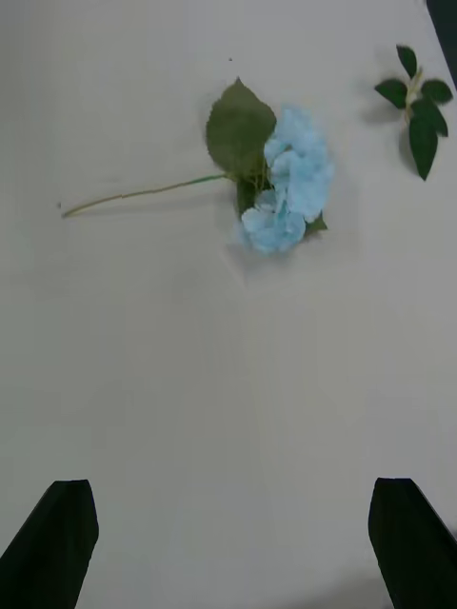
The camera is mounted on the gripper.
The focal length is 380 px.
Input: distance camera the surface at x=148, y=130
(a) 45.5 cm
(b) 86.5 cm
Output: (a) 45.5 cm
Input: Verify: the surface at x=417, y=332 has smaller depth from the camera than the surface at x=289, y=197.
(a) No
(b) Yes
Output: (a) No
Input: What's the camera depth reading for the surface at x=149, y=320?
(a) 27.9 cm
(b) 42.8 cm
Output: (b) 42.8 cm
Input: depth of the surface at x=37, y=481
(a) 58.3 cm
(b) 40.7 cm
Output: (b) 40.7 cm
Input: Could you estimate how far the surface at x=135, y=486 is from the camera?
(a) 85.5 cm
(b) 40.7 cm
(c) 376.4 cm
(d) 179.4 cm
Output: (b) 40.7 cm
